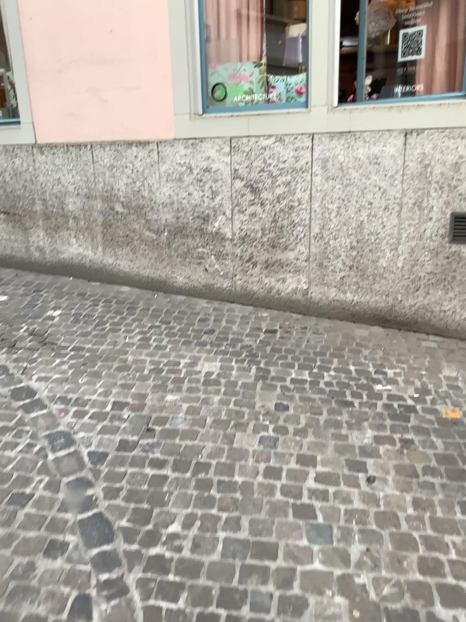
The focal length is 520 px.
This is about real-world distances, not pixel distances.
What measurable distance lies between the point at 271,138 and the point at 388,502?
2.67m

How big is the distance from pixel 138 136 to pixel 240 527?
10.5 ft

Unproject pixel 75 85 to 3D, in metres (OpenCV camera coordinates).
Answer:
(-1.29, -1.80, 4.25)

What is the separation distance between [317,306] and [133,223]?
5.59 feet

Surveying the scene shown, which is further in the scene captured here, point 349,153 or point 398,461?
point 349,153

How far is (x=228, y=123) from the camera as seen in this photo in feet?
12.8

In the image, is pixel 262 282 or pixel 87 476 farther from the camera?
pixel 262 282

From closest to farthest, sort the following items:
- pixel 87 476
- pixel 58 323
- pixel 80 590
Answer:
1. pixel 80 590
2. pixel 87 476
3. pixel 58 323

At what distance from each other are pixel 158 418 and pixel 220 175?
82.9 inches

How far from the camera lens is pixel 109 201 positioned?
4.41m

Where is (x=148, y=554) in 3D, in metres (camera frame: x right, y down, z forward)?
(-0.30, 0.89, 1.84)

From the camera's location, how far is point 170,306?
408cm

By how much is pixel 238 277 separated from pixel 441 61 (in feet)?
6.95

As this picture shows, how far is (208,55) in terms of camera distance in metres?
4.06

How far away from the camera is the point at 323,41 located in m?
3.46

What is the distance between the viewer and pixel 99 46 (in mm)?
4078

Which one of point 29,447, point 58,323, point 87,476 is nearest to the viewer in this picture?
point 87,476

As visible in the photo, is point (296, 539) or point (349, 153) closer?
point (296, 539)

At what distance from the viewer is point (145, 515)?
2.00 meters

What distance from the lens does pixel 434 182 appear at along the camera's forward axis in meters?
3.43

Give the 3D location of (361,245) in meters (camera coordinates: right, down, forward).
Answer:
(0.94, -0.42, 3.73)

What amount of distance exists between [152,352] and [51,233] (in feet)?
6.76

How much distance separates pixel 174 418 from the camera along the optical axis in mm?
2602
